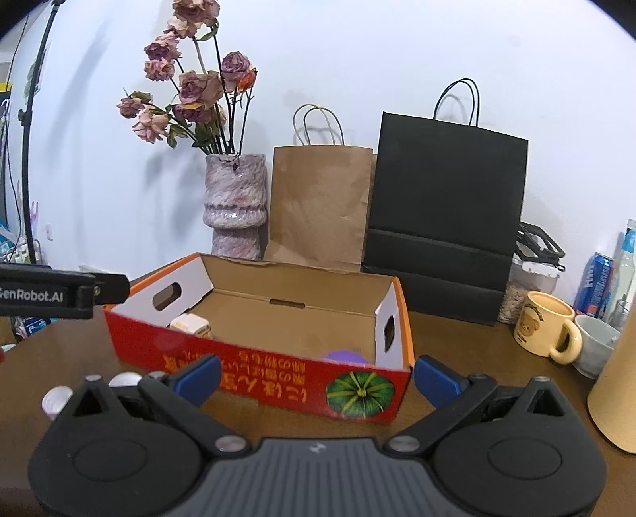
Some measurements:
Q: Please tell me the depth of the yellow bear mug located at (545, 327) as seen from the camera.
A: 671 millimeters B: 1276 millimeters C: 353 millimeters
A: C
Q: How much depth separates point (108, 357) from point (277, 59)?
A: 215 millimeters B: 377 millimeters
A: A
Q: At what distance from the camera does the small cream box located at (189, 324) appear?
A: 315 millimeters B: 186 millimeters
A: A
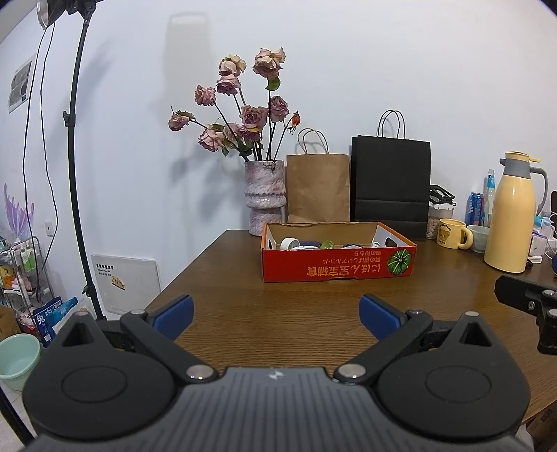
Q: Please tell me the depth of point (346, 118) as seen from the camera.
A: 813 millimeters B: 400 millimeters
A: A
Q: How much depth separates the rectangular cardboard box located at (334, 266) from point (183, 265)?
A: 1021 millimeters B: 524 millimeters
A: B
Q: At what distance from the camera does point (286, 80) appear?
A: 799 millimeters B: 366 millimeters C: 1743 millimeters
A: A
